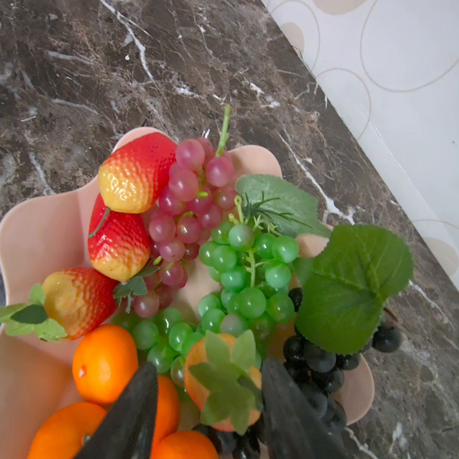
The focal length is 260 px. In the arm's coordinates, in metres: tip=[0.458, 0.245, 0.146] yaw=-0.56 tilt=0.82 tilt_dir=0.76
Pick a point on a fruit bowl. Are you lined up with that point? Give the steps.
Fruit bowl: pixel (29, 254)
Going straight down, the gripper lands at: (171, 347)
Offset right in the picture: about -0.091 m
Offset up in the picture: about 0.054 m
Picture right, in the arm's axes = (cos(yaw), sin(yaw)) = (cos(-0.56), sin(-0.56)) = (0.847, -0.531)
Picture up, in the arm's axes = (-sin(yaw), cos(yaw)) = (0.531, 0.847)
Move = offset right * picture right + offset up * picture up = -0.091 * (0.847, -0.531) + 0.054 * (0.531, 0.847) = (-0.048, 0.094) m
Target = tip + move = (0.458, 0.245) + (-0.048, 0.094) = (0.410, 0.339) m
Length of the move = sqrt((-0.048)^2 + 0.094^2) = 0.106 m
Lined up (within 0.02 m)? 0.106 >= 0.02, so no
